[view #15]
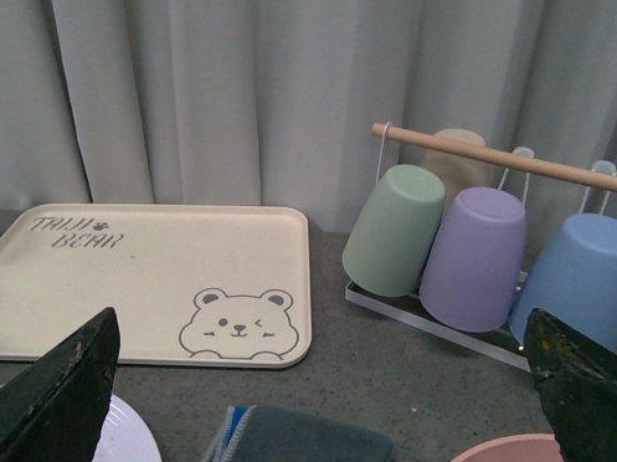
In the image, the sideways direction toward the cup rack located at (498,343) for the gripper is right.
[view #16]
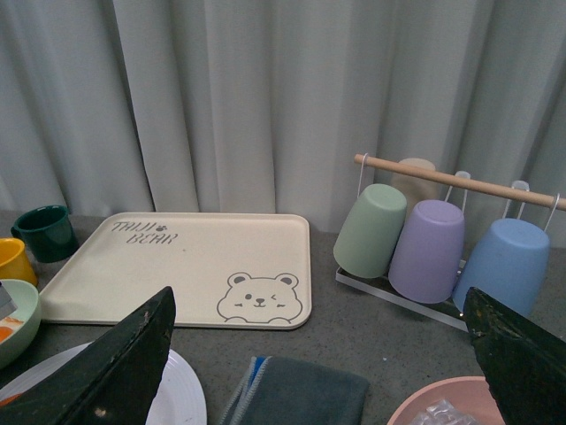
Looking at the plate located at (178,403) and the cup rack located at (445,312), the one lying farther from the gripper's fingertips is the cup rack.
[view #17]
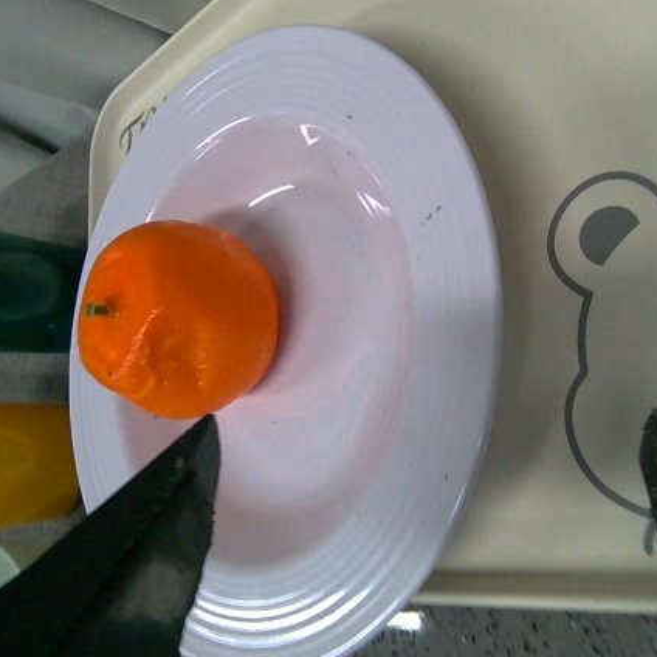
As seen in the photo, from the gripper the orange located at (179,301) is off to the left.
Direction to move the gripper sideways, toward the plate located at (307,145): left.
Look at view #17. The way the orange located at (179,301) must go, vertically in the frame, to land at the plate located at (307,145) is up.
